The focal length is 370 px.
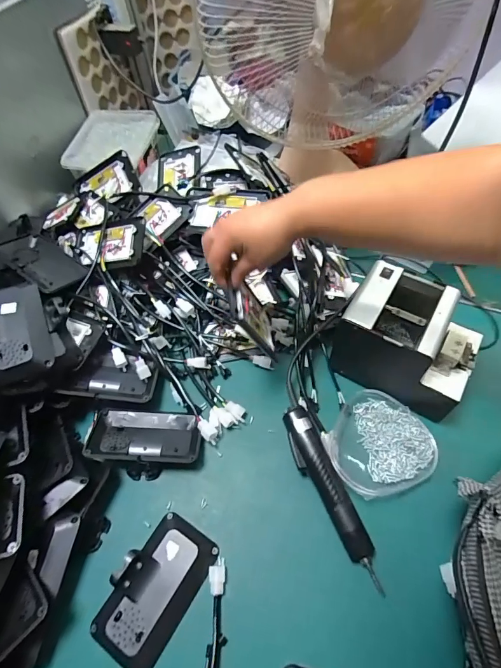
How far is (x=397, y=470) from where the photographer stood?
0.517 meters

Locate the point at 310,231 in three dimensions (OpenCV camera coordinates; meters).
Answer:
(0.064, -0.108, 0.398)

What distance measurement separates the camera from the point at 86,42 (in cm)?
81.5

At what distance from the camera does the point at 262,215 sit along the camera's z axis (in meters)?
0.410

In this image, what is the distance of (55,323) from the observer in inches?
21.78

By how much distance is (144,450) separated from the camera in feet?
1.799

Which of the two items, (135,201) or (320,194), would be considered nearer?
(320,194)

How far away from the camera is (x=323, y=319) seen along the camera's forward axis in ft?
2.070

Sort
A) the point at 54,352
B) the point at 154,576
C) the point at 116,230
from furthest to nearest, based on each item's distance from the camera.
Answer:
the point at 116,230 > the point at 54,352 > the point at 154,576

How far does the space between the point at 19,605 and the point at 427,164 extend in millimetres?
636

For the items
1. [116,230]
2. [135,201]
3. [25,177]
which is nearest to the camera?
[116,230]

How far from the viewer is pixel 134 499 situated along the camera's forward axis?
52.8 centimetres

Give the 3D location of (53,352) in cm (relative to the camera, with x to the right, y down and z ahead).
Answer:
(-28.6, 2.6, 54.4)

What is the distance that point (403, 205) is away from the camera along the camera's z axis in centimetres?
35.9

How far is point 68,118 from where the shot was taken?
1.046 meters

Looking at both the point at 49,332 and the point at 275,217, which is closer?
the point at 275,217

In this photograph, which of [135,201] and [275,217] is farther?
[135,201]

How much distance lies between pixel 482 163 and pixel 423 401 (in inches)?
13.23

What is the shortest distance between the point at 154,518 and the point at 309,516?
0.701 ft

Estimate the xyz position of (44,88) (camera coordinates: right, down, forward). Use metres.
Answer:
(-0.533, -0.637, 0.971)

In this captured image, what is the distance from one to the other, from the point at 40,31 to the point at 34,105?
187mm

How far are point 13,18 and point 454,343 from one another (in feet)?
3.697

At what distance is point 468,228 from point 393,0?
0.323 metres
